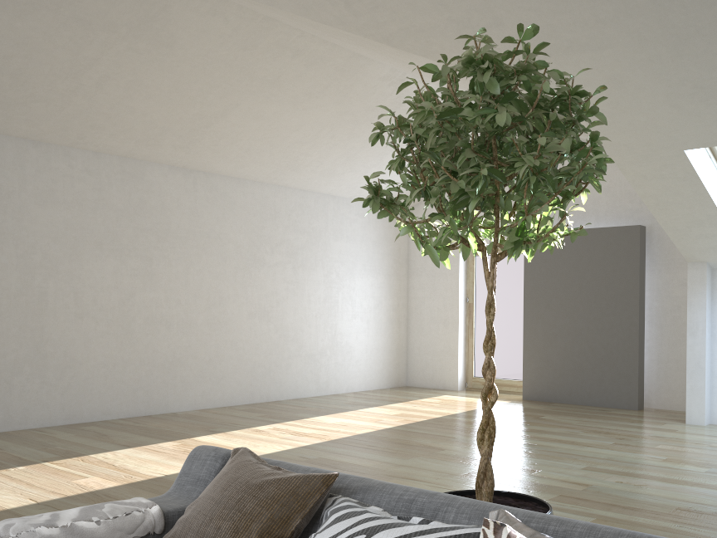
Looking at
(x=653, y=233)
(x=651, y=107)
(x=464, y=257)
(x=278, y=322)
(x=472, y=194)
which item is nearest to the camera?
(x=472, y=194)

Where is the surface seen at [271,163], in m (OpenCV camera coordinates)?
(-1.03, -1.25, 9.08)

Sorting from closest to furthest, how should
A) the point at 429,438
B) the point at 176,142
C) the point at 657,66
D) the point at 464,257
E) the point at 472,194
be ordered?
1. the point at 472,194
2. the point at 464,257
3. the point at 657,66
4. the point at 429,438
5. the point at 176,142

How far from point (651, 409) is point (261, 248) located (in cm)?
522

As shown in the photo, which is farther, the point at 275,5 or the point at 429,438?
the point at 429,438

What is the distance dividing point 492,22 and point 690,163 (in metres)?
2.15

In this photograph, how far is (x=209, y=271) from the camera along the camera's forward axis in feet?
29.0

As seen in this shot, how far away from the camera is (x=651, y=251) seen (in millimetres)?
8875

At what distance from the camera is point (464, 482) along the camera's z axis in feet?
16.1

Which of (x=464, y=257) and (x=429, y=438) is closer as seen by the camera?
(x=464, y=257)

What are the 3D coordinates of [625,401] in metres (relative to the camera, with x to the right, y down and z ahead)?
(3.25, 1.61, 8.66)

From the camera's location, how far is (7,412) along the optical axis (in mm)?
7158

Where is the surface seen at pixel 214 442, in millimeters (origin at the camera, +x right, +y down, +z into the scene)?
(-1261, 1524, 6527)

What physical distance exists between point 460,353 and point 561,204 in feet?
28.7

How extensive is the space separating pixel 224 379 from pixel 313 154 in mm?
2923

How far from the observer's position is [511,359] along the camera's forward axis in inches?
409

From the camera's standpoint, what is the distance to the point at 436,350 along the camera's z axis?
436 inches

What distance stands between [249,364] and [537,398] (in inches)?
148

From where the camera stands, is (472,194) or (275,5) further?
(275,5)

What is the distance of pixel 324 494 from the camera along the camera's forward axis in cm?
197

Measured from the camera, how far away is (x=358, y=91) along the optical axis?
8.04m

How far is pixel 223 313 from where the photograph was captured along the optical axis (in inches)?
353

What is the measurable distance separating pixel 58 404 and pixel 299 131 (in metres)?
3.83
